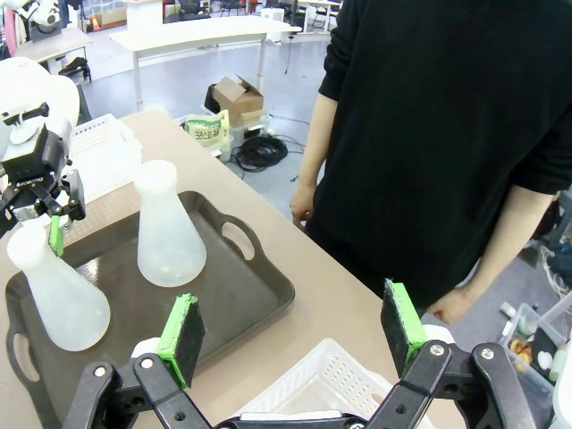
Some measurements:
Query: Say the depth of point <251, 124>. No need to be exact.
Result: Depth: 207 centimetres.
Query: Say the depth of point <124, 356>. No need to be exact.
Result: Depth: 36 centimetres.
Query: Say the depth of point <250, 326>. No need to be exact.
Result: Depth: 40 centimetres.
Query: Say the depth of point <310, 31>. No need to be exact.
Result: Depth: 463 centimetres.
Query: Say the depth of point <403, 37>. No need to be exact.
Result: Depth: 36 centimetres.
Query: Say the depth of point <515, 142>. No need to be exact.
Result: Depth: 32 centimetres.
